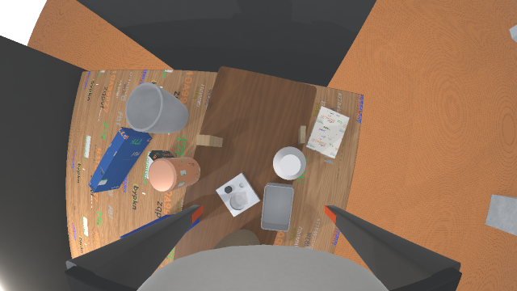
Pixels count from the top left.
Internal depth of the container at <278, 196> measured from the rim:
1.5 in
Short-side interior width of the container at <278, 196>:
2.2 in
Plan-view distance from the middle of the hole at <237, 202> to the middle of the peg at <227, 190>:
1.4 in
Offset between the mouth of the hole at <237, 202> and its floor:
0.3 in
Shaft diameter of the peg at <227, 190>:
0.6 in
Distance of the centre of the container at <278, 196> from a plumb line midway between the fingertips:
2.7 in
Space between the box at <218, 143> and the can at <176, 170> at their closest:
2.0 in
